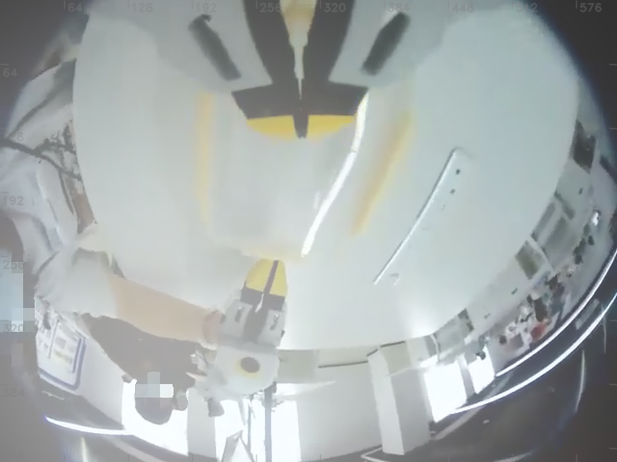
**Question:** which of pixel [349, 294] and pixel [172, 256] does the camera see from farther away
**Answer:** pixel [349, 294]

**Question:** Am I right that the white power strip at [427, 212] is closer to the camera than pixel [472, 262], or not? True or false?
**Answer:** True

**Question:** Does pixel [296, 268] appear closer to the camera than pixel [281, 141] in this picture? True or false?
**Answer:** False

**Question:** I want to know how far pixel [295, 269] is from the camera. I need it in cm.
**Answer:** 34.4

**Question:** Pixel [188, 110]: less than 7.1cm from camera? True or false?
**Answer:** False

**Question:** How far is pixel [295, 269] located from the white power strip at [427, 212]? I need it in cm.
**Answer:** 24.0

